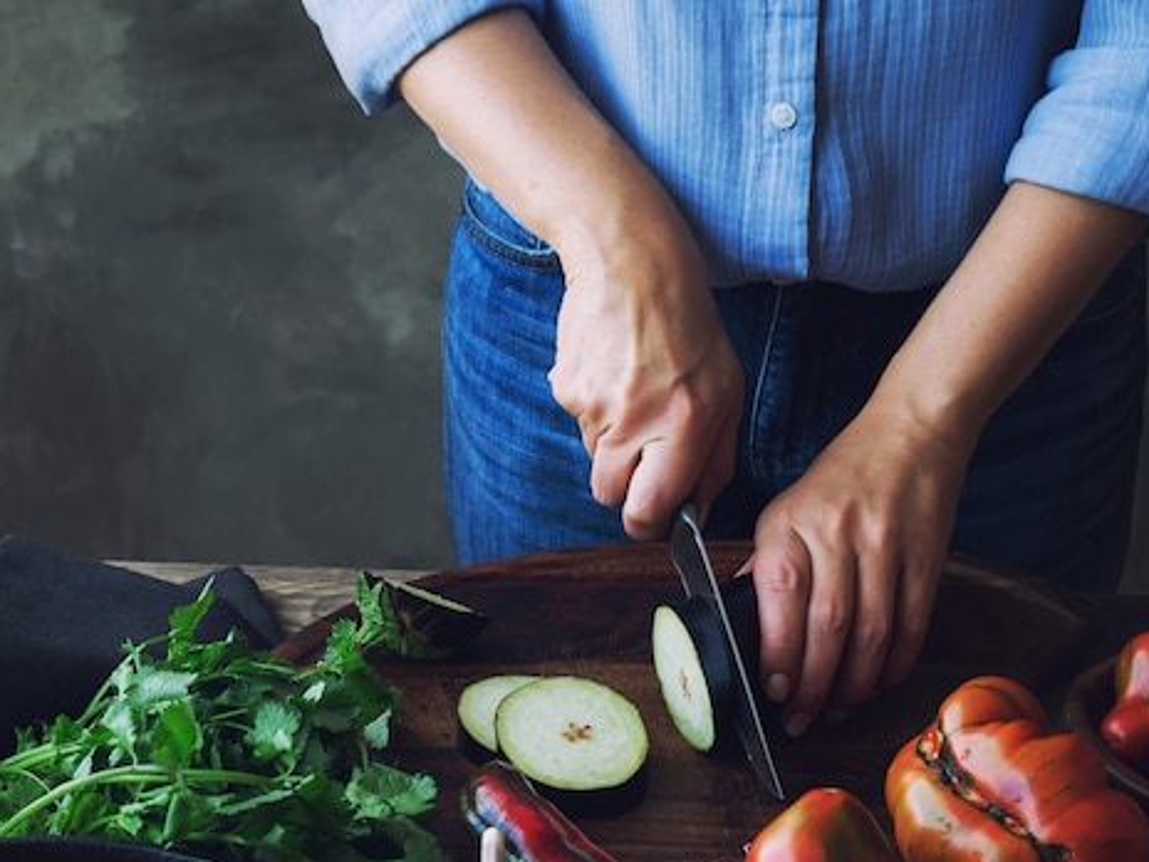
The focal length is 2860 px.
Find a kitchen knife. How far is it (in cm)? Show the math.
Location: (739, 665)
Opposite edges: (679, 513), (781, 801)
Apparent size = sqrt((781 - 679)**2 + (801 - 513)**2) = 306 px
True size ~ 13.2 cm
Distance from the camera = focal length * true size / apparent size = 2860 * 13.2 / 306 = 123.4 cm
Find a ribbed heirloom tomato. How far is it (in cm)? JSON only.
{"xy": [1014, 808], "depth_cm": 108.8}
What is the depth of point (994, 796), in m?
1.095
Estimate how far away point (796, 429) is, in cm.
136.1
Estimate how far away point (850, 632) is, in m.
1.239
